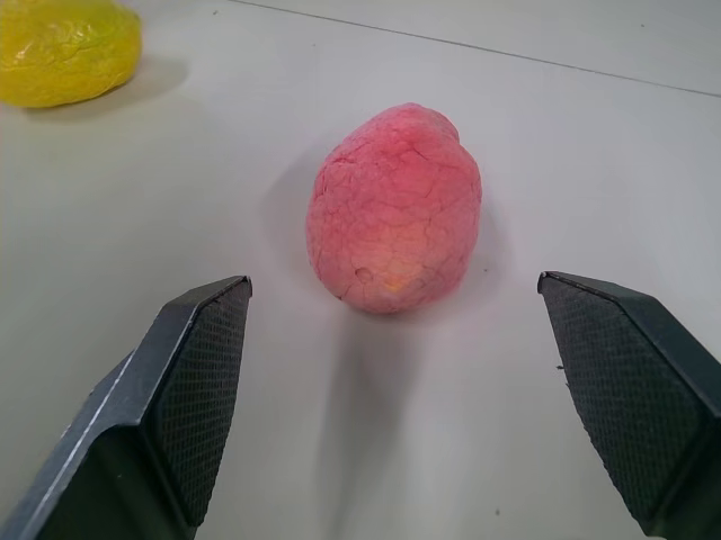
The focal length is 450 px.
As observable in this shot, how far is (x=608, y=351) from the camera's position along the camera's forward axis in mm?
75

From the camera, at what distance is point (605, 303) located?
0.252ft

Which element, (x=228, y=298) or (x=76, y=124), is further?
(x=76, y=124)

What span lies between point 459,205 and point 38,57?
0.640ft

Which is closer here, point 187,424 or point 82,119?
point 187,424

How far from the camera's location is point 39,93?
20.1cm

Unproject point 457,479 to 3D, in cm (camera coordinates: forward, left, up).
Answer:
(11.9, -2.8, -5.6)

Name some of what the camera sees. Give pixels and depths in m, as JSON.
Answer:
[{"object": "peach", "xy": [395, 208], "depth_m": 0.129}]

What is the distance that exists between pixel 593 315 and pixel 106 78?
23.8 cm

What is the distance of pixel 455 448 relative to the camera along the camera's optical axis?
0.406 feet

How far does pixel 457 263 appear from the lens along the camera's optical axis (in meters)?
0.14

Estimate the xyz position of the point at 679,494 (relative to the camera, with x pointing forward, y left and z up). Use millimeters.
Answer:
(61, -45, -31)

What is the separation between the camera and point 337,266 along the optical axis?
0.14m

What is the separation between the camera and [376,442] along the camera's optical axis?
0.407 ft

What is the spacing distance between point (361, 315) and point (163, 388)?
0.308 feet

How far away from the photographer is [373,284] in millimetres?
137

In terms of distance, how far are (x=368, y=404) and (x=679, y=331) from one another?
0.276ft

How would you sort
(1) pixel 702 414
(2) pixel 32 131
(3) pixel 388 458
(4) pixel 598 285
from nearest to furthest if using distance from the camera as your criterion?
(1) pixel 702 414, (4) pixel 598 285, (3) pixel 388 458, (2) pixel 32 131
